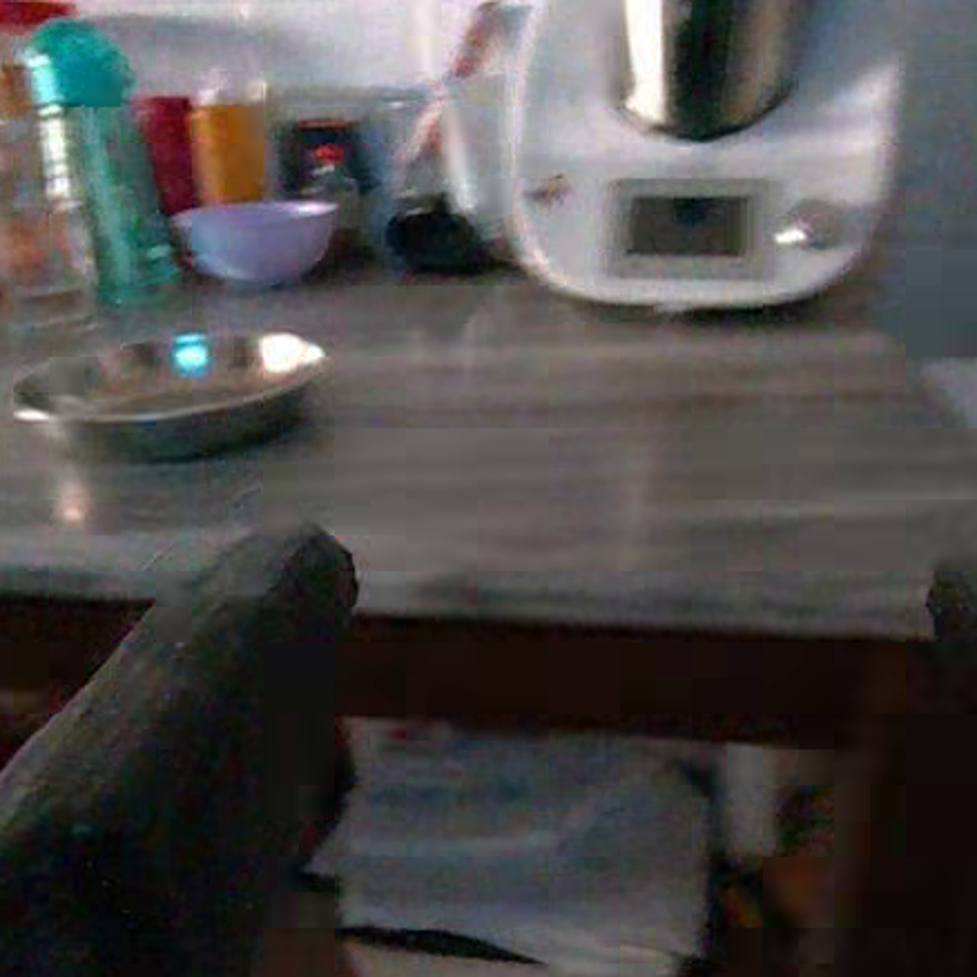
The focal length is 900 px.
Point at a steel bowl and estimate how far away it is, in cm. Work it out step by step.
Location: (85, 395)
Edge pixels: (14, 395), (302, 395)
Apparent size = 302 - 14 = 288 px
Real size ~ 13.9 cm
Depth = focal length * real size / apparent size = 900 * 13.9 / 288 = 43.4 cm
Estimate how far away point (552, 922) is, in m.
0.749
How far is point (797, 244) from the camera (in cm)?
62.5
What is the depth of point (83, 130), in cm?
68.0
